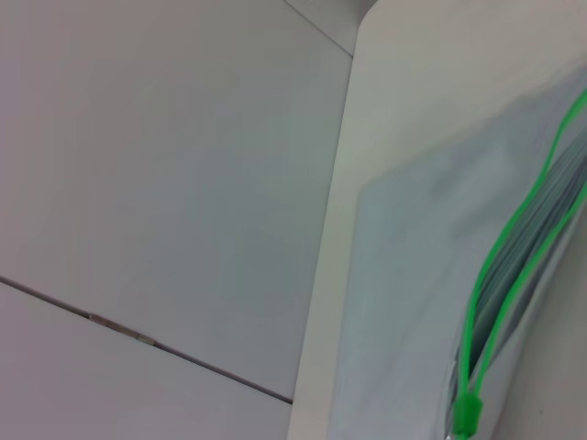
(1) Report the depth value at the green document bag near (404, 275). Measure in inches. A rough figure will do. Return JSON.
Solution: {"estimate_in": 15}
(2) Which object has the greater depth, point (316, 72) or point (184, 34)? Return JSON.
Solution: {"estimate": "point (316, 72)"}
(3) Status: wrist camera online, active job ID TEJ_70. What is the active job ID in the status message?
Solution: TEJ_70
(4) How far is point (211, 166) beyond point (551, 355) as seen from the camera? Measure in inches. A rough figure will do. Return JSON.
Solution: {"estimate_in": 8}
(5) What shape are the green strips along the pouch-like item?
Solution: They are long, thin and gently curved.
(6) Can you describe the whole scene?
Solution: A translucent, pale pouch-like item with bright green edging lies on a light surface at the right. On the left are large, plain greyish-white panels with a dark seam between them. The picture is slightly soft and the view is tilted.
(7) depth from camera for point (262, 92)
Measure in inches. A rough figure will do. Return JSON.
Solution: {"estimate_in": 21}
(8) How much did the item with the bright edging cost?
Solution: The photo can't tell.
